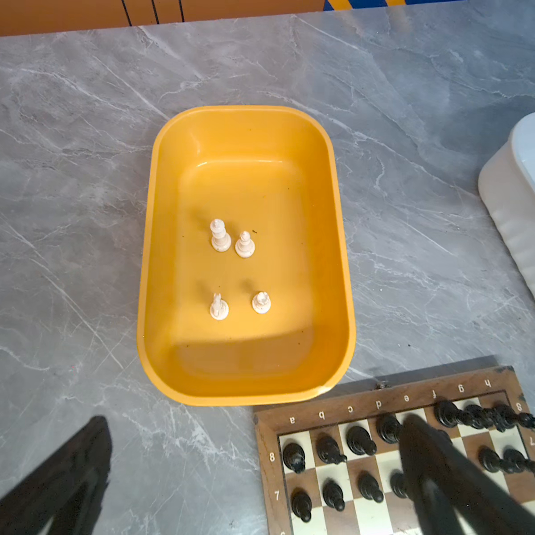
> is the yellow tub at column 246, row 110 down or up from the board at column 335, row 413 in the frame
up
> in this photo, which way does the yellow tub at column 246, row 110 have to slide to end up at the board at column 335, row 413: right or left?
right
